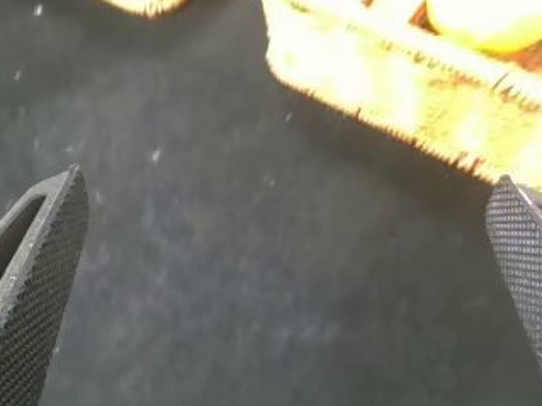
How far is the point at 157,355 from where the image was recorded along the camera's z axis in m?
0.241

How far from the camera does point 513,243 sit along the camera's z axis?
0.119m

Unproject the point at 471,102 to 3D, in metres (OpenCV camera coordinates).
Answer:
(0.080, -0.040, 0.225)

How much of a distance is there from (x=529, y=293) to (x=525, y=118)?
0.120 meters

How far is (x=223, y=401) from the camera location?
0.748 feet

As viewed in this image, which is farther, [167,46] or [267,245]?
[167,46]

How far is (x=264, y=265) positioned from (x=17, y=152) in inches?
6.26

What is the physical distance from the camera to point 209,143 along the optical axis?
291mm

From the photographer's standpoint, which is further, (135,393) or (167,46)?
(167,46)

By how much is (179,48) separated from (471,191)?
182mm

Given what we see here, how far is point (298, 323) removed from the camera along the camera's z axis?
240 mm

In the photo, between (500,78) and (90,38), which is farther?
(90,38)

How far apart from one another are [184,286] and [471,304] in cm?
12.6

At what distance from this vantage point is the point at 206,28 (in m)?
0.331

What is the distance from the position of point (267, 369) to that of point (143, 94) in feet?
0.559

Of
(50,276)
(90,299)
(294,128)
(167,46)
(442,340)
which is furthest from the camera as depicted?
(167,46)

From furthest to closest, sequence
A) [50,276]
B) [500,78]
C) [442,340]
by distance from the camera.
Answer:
[442,340] → [500,78] → [50,276]

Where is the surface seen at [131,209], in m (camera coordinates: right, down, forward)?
(-0.071, 0.004, 0.278)

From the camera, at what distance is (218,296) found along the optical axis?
0.251m

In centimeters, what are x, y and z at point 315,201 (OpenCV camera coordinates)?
(2.1, -0.1, 26.7)

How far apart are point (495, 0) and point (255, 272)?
162 mm

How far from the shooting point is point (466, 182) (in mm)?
261

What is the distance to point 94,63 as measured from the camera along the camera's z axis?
12.98 inches
